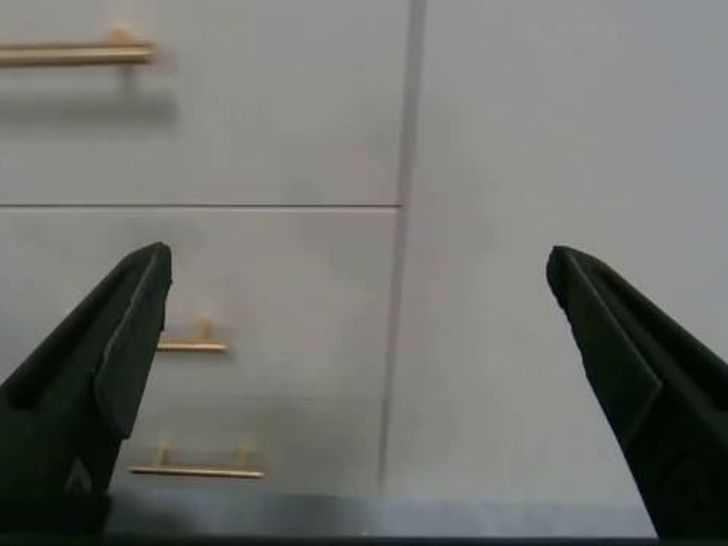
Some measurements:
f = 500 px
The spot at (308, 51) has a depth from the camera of 0.29 metres.
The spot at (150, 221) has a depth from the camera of 0.37 metres.
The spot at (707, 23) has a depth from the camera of 0.29 metres.
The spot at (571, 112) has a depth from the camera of 0.33 metres.
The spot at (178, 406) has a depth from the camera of 0.55 metres.
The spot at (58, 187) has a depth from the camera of 0.34 metres.
